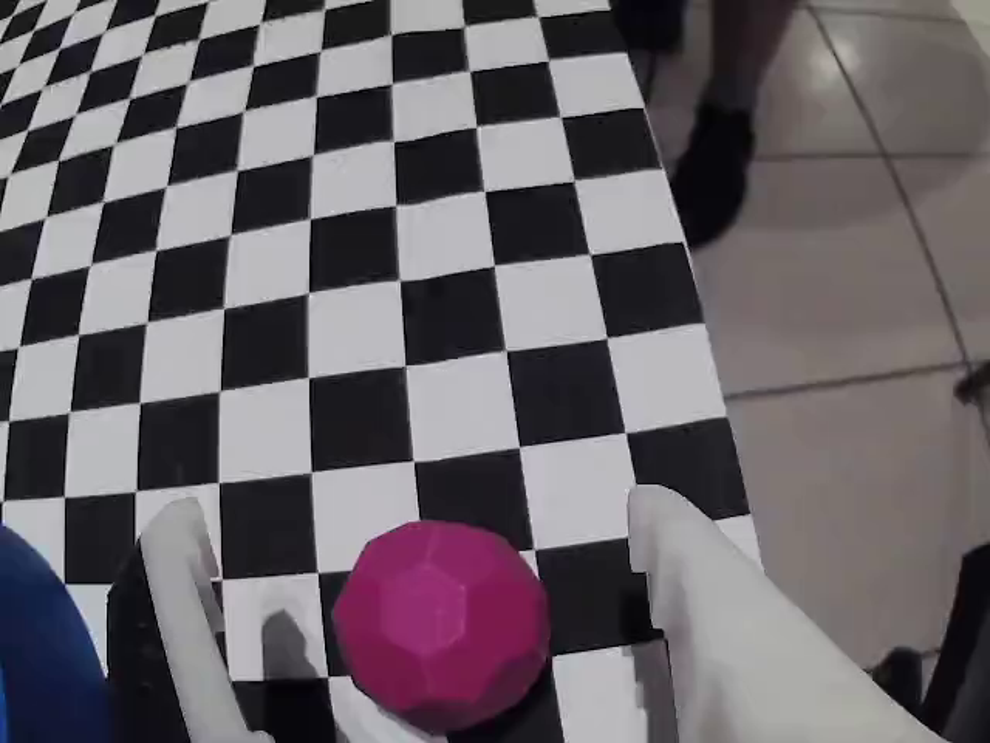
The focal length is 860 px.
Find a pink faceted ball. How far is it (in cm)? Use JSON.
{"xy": [440, 618], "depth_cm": 11.3}
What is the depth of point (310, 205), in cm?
18.5
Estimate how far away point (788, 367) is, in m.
0.837
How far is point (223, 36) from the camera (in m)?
0.215
